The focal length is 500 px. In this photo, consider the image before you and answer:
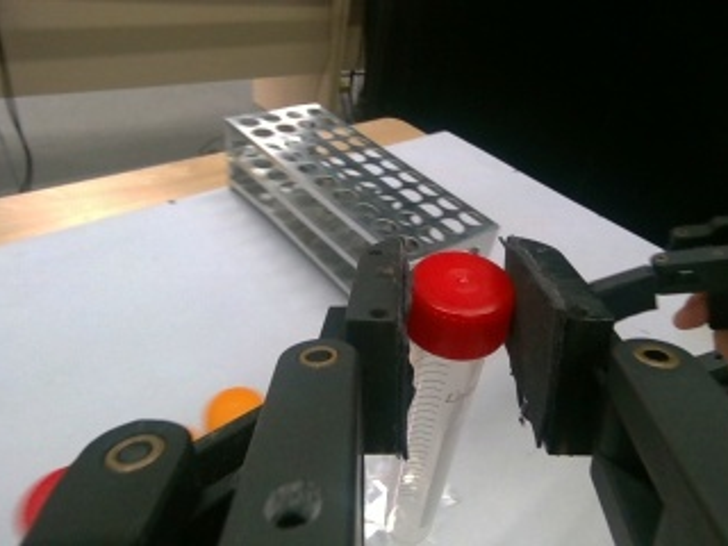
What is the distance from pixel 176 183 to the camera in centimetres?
53.4

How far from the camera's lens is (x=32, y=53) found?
1.311m

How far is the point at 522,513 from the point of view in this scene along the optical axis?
0.902ft

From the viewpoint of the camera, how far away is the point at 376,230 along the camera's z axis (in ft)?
1.144

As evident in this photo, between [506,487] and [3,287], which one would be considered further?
[3,287]

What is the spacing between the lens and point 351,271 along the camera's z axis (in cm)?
38.7

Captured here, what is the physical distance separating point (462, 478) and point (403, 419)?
0.231m

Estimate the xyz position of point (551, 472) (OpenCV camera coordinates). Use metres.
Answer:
(0.117, 0.124, 0.297)

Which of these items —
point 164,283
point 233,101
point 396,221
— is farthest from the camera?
point 233,101

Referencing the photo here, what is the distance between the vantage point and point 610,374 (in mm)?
68

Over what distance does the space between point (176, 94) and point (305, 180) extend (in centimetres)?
236.1

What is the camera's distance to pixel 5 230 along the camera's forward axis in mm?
439

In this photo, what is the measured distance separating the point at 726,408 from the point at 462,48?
145.1 cm

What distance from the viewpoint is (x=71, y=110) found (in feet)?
7.094

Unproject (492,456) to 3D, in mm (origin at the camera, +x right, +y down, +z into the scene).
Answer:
(81, 114, 302)

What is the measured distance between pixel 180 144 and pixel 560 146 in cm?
152.2

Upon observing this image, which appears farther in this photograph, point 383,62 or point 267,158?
point 383,62
